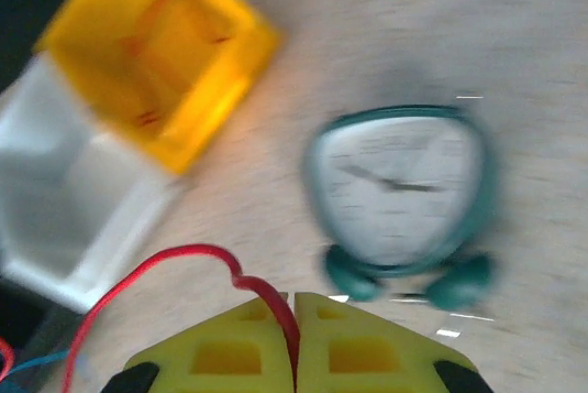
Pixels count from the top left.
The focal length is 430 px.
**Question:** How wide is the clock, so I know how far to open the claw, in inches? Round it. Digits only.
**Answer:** 4

